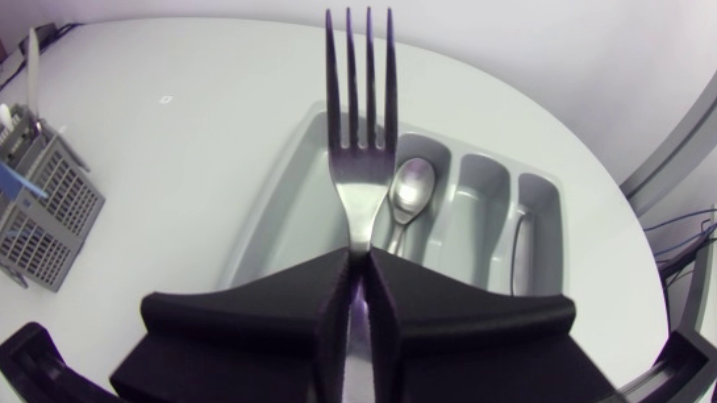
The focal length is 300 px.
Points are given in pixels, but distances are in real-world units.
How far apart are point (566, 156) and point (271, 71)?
0.473 metres

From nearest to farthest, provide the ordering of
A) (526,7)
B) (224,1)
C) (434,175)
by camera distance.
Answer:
(434,175)
(526,7)
(224,1)

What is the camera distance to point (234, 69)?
0.403 metres

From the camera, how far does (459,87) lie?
42.9 cm

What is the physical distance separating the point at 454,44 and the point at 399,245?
0.409 m

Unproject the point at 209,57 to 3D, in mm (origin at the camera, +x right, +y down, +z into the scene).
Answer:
(-254, -238, 418)

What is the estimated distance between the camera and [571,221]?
1.047ft

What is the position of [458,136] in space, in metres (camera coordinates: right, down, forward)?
(0.132, -0.084, 0.371)

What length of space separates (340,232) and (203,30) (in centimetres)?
50.0

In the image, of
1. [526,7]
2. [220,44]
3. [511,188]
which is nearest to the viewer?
[511,188]

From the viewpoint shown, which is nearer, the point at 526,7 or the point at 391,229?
the point at 391,229

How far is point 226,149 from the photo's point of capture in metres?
0.324

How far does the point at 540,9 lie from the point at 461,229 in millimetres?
412

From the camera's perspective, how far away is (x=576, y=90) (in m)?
0.461

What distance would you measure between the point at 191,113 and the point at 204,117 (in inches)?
0.97

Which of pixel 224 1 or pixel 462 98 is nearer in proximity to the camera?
pixel 462 98

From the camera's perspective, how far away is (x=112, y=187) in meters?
0.278

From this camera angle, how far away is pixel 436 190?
0.948 ft

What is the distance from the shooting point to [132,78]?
1.250 feet

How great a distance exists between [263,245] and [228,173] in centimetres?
11.2

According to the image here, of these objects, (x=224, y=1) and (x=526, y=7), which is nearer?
(x=526, y=7)

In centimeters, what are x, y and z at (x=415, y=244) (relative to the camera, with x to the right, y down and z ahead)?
(5.3, 4.1, 28.0)

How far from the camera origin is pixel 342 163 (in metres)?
0.100
